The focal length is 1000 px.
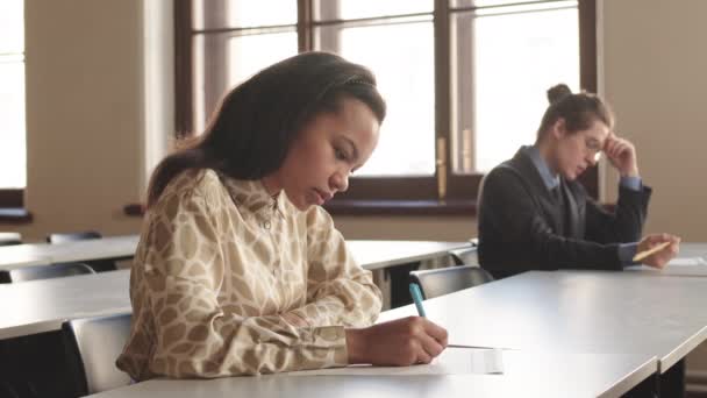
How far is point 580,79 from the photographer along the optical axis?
5.02 m

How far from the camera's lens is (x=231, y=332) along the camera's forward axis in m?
1.40

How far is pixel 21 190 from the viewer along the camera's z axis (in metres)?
6.75

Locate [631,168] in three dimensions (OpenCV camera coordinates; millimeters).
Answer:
(997, -110, 3594)

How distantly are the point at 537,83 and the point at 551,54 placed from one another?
0.53 ft

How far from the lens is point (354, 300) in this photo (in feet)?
5.83

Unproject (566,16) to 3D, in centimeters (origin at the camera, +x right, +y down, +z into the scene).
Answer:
(108, -92, 509)

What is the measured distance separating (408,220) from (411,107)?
0.65 m

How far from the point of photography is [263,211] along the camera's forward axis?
1.64m

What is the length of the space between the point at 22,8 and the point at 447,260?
3699 millimetres

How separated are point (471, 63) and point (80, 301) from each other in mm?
3326

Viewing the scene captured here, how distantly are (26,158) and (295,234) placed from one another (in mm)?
5244

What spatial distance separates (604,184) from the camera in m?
4.84

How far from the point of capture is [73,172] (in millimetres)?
6375

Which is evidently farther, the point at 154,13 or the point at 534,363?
the point at 154,13

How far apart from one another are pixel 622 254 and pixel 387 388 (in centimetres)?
184

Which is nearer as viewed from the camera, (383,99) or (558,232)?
(383,99)

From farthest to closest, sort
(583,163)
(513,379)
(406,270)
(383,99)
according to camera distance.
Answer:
(406,270)
(583,163)
(383,99)
(513,379)

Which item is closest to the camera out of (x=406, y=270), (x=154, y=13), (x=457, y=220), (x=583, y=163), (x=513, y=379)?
(x=513, y=379)

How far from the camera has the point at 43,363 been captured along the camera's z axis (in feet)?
8.15

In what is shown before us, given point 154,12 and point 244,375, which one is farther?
point 154,12

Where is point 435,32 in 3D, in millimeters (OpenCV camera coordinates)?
(443, -901, 5422)

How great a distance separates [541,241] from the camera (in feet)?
10.3
